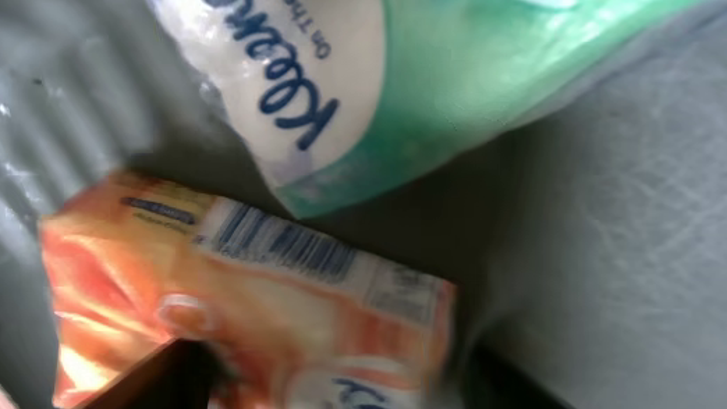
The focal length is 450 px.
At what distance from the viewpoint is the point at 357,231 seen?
3.52 inches

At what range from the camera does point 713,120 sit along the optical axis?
0.235 ft

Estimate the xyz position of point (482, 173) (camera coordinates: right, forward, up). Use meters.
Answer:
(0.021, 0.081, 0.006)

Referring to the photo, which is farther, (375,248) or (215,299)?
(375,248)

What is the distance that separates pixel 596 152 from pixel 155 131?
80 millimetres

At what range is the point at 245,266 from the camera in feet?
0.235

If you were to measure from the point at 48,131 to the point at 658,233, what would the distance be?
0.121m

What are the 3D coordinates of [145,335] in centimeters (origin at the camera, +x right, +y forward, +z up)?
(-3.6, 7.3, -2.2)

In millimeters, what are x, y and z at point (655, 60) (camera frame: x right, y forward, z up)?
(43, 70, 21)

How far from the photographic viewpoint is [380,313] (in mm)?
73

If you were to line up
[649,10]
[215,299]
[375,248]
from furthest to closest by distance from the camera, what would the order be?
[375,248] > [215,299] > [649,10]

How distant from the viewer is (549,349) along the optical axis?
93 millimetres

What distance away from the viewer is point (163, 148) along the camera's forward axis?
87mm

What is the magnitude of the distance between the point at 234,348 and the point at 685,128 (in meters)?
0.078

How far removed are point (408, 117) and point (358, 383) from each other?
0.137 feet

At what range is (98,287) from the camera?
7.1 centimetres

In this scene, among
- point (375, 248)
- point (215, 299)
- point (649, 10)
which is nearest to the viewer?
point (649, 10)

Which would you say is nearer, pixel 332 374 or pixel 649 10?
pixel 649 10

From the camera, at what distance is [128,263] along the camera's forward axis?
2.72 inches

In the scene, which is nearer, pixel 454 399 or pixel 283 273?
pixel 283 273

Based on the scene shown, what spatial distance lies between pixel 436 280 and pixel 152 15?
69 mm

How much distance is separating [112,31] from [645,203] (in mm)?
98

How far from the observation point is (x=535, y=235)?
0.084m
